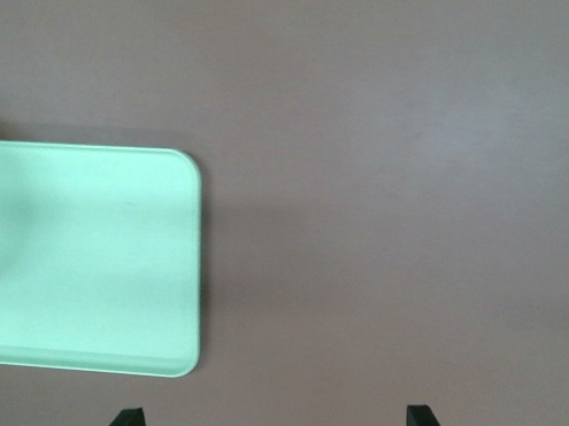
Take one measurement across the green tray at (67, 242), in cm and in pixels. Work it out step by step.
Real size: about 27.0 cm
Edges: (60, 368), (72, 144)
Size in pixels = sqrt((72 - 60)^2 + (368 - 144)^2) = 224 px
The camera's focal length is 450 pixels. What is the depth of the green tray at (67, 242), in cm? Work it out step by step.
Distance from the camera = focal length * real size / size in pixels = 450 * 27.0 / 224 = 54.2 cm
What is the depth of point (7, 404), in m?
0.562
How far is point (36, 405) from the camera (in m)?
0.560
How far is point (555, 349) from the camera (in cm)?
50.3
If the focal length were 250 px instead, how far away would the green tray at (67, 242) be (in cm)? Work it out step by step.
Distance from the camera = focal length * real size / size in pixels = 250 * 27.0 / 224 = 30.1 cm
